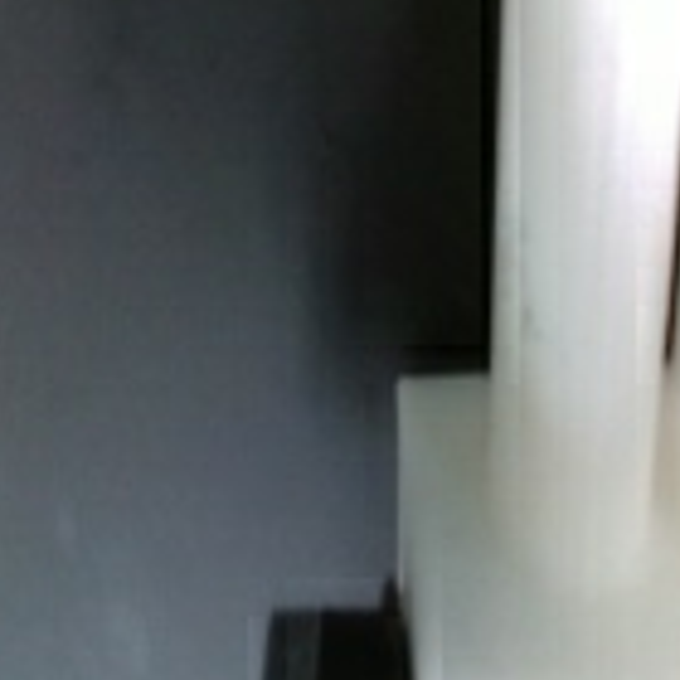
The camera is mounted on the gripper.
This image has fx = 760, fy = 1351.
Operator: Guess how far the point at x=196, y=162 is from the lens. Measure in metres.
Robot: about 0.084 metres
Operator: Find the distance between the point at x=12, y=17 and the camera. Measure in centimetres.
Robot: about 8.0 centimetres
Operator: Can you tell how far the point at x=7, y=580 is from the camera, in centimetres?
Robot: about 9.9 centimetres
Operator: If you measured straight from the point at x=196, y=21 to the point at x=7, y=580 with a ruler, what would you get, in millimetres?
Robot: about 49 millimetres
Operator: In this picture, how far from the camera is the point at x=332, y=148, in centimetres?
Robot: about 8.3 centimetres
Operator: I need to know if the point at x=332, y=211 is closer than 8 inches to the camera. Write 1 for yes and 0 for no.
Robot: 1
